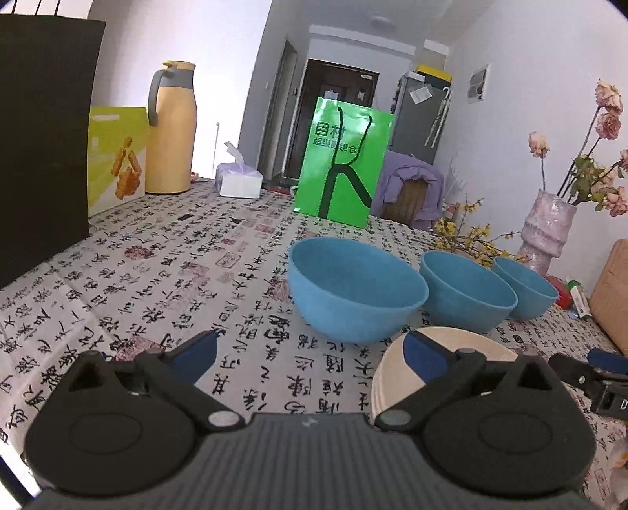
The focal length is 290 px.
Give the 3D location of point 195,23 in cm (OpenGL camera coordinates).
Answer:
(-126.6, 261.2, -224.4)

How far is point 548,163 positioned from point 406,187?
803mm

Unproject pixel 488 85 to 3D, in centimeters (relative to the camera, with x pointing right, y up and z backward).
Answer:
(145.0, 143.5, -174.7)

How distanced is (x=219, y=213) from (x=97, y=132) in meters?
0.309

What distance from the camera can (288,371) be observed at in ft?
0.842

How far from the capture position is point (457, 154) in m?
2.354

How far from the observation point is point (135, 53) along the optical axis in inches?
94.83

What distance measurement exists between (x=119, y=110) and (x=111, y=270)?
13.56 inches

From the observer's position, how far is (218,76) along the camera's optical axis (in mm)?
2517

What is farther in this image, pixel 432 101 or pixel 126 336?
pixel 432 101

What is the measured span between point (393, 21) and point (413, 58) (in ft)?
3.566

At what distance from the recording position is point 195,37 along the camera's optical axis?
2.322 metres

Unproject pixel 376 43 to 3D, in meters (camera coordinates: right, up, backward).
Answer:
(1.071, 3.564, -3.744)

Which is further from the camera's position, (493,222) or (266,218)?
(493,222)

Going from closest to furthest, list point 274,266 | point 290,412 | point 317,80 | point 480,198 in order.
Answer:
point 290,412 < point 274,266 < point 480,198 < point 317,80

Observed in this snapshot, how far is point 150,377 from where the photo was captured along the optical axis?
0.242 feet

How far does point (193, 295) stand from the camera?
1.063 ft

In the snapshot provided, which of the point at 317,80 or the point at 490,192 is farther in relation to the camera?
the point at 317,80

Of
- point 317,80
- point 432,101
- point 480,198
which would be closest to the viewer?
point 480,198

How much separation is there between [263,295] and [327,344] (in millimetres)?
106

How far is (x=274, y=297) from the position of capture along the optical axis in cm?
36.2

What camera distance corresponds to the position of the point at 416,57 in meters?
3.665

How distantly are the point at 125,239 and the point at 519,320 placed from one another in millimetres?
693
